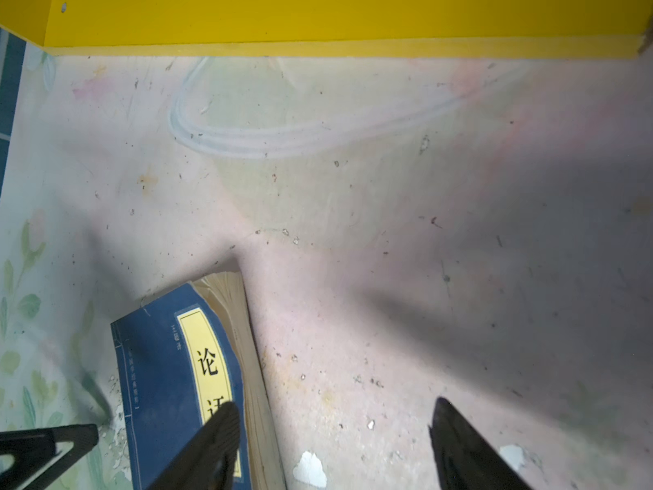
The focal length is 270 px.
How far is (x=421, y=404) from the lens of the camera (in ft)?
0.424

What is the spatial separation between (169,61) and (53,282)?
0.241 m

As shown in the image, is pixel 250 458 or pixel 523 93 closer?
pixel 523 93

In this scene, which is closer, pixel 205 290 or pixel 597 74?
pixel 597 74

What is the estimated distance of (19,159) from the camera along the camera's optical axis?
34.1cm

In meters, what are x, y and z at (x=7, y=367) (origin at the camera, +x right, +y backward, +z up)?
(-0.370, -0.319, -0.133)

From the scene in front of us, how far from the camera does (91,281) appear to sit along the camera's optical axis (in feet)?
0.844

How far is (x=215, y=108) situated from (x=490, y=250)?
198 mm

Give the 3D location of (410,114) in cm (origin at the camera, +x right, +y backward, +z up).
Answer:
(4.3, -14.4, 6.2)

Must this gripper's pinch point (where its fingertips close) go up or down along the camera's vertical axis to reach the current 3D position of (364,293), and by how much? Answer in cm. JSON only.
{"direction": "up", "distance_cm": 3.0}

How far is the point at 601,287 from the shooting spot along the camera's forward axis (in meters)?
0.106

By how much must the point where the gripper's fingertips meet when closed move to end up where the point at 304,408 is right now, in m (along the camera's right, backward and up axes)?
(-0.013, -0.064, -0.034)

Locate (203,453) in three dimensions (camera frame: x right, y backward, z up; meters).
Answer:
(-0.031, -0.068, -0.050)

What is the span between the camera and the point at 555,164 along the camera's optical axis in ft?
0.381

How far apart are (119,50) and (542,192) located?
337 millimetres

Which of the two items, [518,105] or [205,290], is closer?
[518,105]

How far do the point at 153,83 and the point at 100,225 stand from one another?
128 millimetres

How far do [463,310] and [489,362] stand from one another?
2.3cm

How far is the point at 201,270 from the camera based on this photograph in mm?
199

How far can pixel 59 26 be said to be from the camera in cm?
28.8

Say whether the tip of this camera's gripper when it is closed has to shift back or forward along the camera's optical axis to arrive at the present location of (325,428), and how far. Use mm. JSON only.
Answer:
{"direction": "forward", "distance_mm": 57}

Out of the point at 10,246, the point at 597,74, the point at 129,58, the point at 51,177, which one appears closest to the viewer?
the point at 597,74

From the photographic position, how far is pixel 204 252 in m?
0.199

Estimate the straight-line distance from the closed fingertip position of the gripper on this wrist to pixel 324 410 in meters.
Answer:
0.066

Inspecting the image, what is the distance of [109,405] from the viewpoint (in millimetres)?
233

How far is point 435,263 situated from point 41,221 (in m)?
0.406

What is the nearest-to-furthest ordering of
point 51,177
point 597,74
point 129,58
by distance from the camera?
1. point 597,74
2. point 129,58
3. point 51,177
